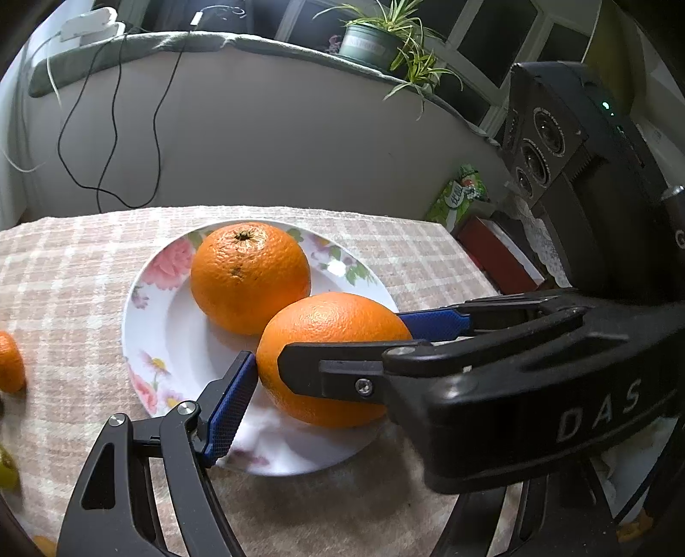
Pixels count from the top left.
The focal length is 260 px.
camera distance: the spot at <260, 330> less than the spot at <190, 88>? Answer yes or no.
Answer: yes
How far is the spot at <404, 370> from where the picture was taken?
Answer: 5.5 cm
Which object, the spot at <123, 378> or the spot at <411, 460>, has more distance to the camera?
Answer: the spot at <411, 460>
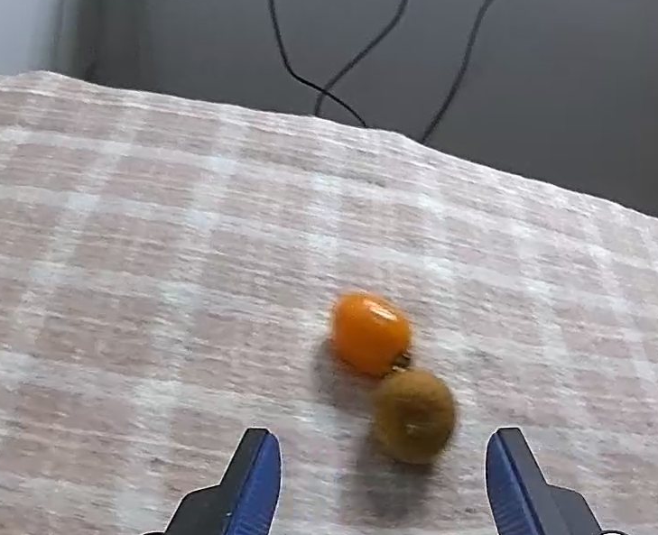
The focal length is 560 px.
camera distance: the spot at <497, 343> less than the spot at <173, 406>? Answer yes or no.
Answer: no
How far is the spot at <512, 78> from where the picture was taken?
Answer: 54.4 cm
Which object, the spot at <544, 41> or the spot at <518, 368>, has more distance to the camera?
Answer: the spot at <544, 41>
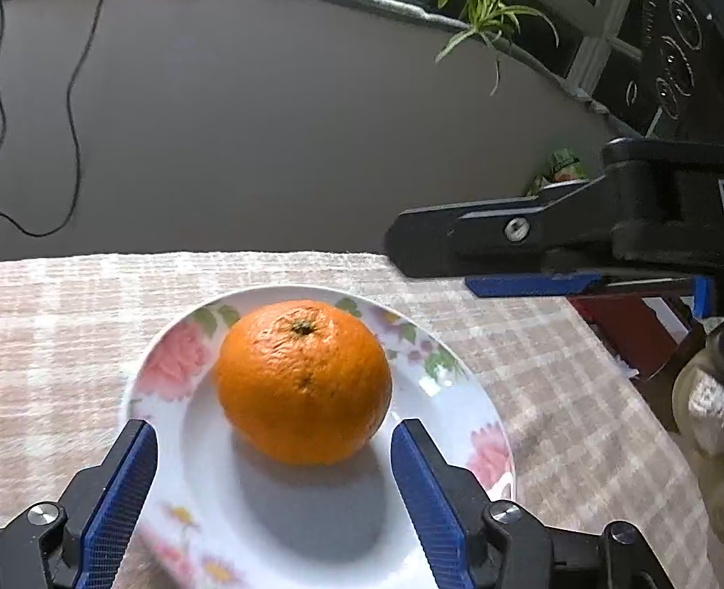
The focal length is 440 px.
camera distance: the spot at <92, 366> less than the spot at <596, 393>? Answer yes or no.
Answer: yes
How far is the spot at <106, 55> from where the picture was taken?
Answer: 36.1 cm
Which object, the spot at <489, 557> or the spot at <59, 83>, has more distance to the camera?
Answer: the spot at <59, 83>
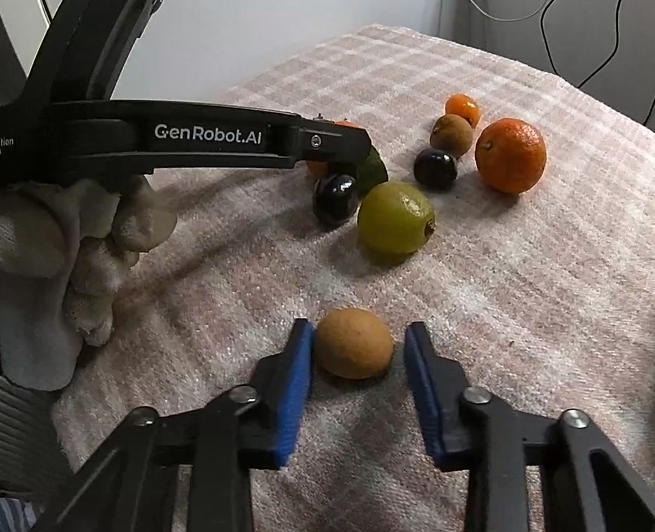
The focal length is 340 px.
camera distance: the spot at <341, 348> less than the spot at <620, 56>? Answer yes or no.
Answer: yes
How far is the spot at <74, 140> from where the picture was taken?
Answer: 7.0 cm
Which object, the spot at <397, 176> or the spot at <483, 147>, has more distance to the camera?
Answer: the spot at <397, 176>
